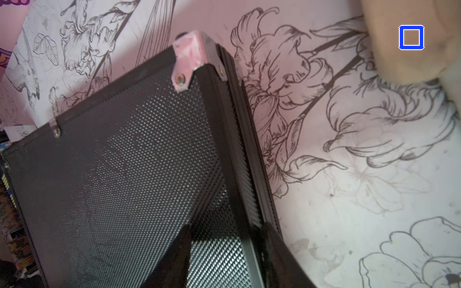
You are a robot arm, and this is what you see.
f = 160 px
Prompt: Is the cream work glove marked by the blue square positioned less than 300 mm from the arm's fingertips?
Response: yes

